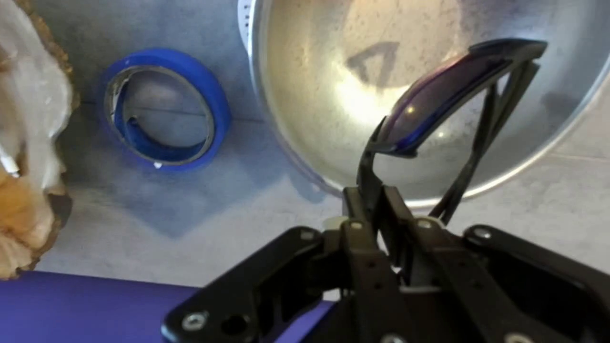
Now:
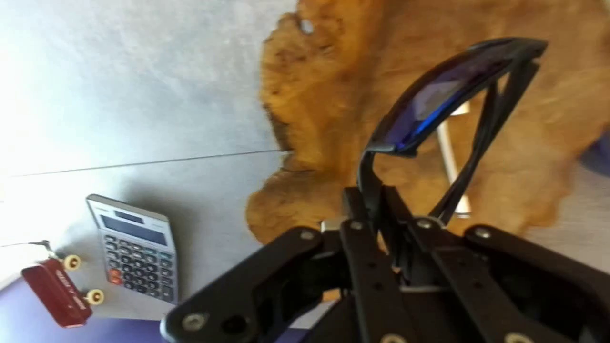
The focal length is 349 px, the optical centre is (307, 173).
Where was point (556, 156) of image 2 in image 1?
[50, 136]
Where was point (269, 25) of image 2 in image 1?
out of view
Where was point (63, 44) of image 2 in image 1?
out of view
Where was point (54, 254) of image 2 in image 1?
out of view
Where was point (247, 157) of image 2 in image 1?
out of view
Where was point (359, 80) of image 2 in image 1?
out of view
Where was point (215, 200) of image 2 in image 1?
out of view
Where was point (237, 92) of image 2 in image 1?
out of view
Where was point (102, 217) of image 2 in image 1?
out of view
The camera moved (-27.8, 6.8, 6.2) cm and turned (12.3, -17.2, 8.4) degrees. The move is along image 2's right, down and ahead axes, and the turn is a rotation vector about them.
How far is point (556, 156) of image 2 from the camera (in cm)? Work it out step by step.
In image 1: (50, 136)
Lens distortion: small
Corrected for the turn = (50, 136) rotated by (-12.3, 17.2, -8.4) degrees = (187, 237)
Parallax in x = 187 - 556 = -369 px
Pixels from centre = 187 - 307 = -120 px
Depth = (focal length * move right - pixels from centre * move ahead) / parallax = (349 * (-27.8) - (-120) * 6.2) / (-369) = (-9702.2 - (-744)) / (-369) = -8958.2 / (-369) = 24.3 cm
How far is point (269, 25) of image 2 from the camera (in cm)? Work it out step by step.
In image 1: out of view, so can't triangulate
Depth by eye ~ 29.5 cm
